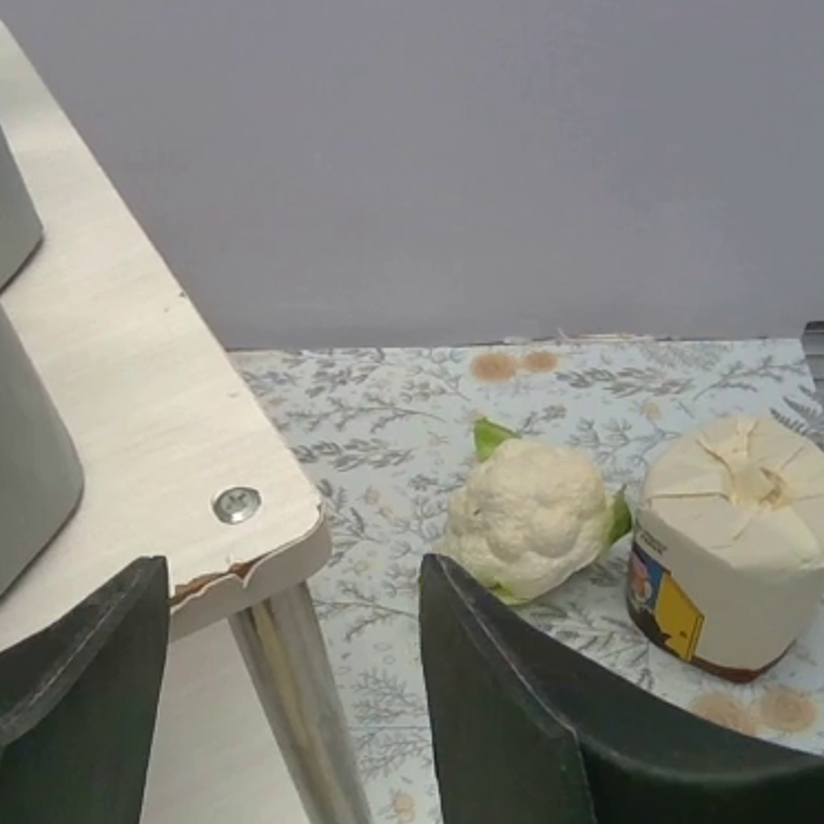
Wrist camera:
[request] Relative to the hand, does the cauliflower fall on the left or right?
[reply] right
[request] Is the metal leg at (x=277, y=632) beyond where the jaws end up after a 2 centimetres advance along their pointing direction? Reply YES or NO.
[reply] YES
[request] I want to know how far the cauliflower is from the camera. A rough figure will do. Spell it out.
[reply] fifty-four centimetres
